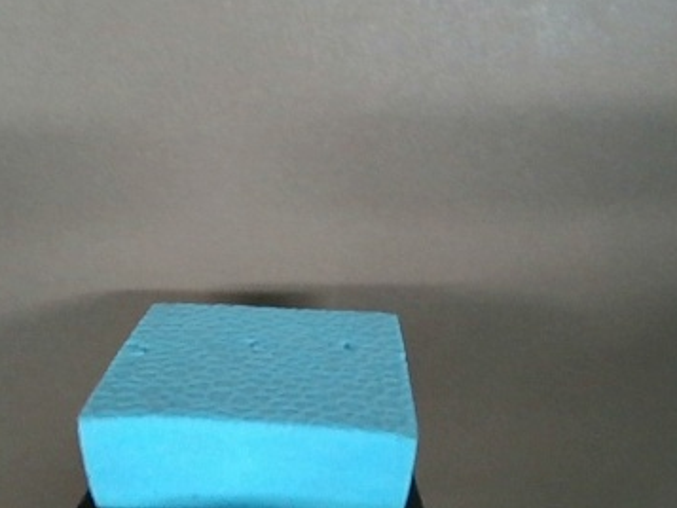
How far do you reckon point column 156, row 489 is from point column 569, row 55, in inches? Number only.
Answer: 6.4
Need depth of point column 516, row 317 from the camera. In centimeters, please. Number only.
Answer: 22.9
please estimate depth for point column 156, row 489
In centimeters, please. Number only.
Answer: 13.3
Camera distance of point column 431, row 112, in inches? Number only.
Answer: 8.2
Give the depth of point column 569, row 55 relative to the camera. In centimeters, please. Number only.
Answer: 21.2
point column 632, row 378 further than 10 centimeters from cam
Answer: yes
